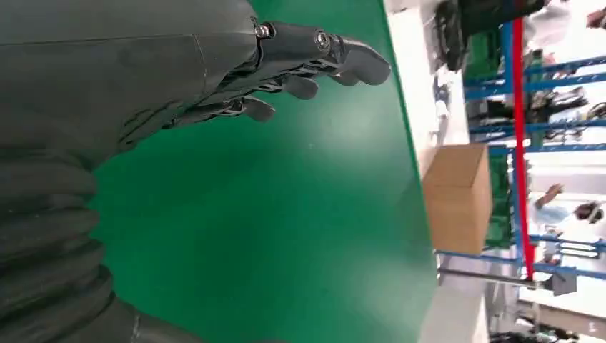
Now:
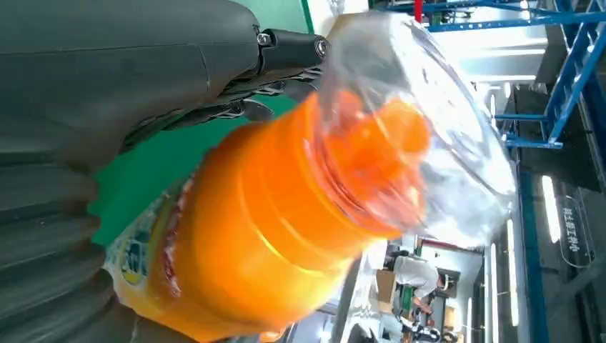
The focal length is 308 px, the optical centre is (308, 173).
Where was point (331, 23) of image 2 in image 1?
[434, 154]
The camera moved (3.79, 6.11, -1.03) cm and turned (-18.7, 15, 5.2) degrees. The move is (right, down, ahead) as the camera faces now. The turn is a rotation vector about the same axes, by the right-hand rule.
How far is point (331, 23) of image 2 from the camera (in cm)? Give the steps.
In image 1: (434, 154)
Lens distortion: small
With the camera's turn undone = (434, 154) rotated by (18.7, -15, -5.2) degrees = (346, 44)
Shift in y = 44 - 23 = 21 px
Pixels from centre = 44 - 173 = -129 px
Depth = (focal length × move down - pixels from centre × move ahead) / shift = (308 × 6.11 - (-129) × (-1.03)) / 21 = (1881.88 - 132.87) / 21 = 1749.01 / 21 = 83.3 cm
